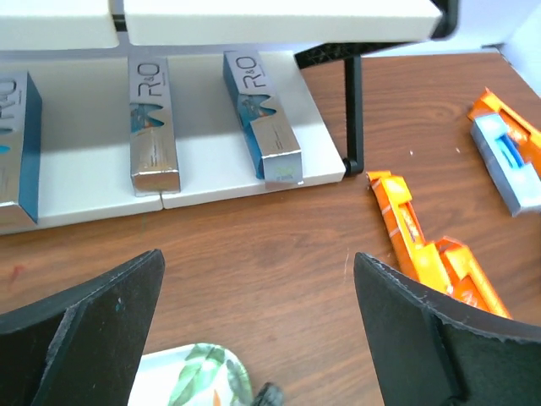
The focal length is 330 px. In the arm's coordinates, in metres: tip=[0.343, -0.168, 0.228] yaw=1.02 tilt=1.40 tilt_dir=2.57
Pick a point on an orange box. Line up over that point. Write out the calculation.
Orange box: at (444, 266)
Going straight down, the gripper lands at: (234, 342)
Offset right in the picture ≈ 0.233 m
Offset up in the picture ≈ 0.082 m
Picture right, in the arm's axes = (cos(yaw), sin(yaw)) = (cos(1.02), sin(1.02)) = (0.523, 0.852)
Picture up, in the arm's axes = (-sin(yaw), cos(yaw)) = (-0.852, 0.523)
Move = offset right × picture right + offset up × picture up = 0.233 × (0.523, 0.852) + 0.082 × (-0.852, 0.523) = (0.052, 0.241) m
New position = tip + move = (0.343, -0.168) + (0.052, 0.241) = (0.395, 0.073) m
Distance to move = √(0.052² + 0.241²) = 0.247 m
Lined up already (within 0.02 m)? 0.247 ≥ 0.02, so no
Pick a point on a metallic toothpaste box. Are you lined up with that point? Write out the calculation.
Metallic toothpaste box: at (273, 144)
Going straight down, the gripper lands at: (234, 342)
Offset right in the picture ≈ 0.028 m
Offset up in the picture ≈ 0.199 m
Picture right, in the arm's axes = (cos(yaw), sin(yaw)) = (cos(1.02), sin(1.02)) = (0.523, 0.852)
Picture up, in the arm's axes = (-sin(yaw), cos(yaw)) = (-0.852, 0.523)
Move = offset right × picture right + offset up × picture up = 0.028 × (0.523, 0.852) + 0.199 × (-0.852, 0.523) = (-0.155, 0.128) m
New position = tip + move = (0.343, -0.168) + (-0.155, 0.128) = (0.188, -0.040) m
Distance to move = √((-0.155)² + 0.128²) = 0.201 m
Lined up (within 0.02 m)? 0.201 ≥ 0.02, so no
